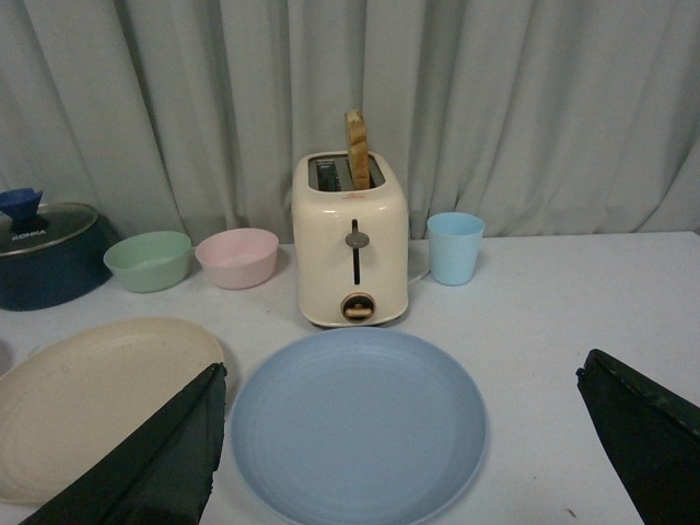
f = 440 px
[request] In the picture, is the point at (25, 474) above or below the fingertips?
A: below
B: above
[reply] A
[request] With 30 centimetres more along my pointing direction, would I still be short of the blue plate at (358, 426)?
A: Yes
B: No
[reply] B
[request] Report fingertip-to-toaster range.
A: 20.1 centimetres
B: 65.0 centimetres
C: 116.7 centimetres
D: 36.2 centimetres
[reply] D
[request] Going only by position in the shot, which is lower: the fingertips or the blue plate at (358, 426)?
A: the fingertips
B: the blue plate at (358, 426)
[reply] B
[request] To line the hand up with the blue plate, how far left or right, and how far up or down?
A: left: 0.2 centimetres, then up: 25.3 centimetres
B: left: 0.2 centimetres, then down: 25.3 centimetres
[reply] B
